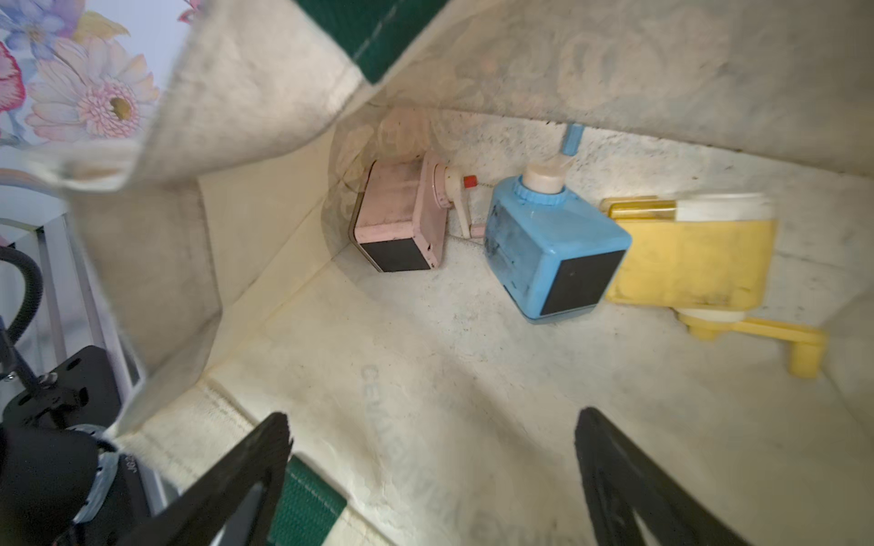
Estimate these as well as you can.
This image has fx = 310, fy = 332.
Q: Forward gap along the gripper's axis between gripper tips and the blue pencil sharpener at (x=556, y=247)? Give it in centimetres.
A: 8.4 cm
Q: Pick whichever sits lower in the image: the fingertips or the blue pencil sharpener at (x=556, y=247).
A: the fingertips
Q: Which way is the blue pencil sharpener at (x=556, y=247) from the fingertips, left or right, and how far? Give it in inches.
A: 2.6 in to the right
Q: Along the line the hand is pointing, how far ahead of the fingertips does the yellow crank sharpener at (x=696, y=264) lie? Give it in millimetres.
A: 91 mm
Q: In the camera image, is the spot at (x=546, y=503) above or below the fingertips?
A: below
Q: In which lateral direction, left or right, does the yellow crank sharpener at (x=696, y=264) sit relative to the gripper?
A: right
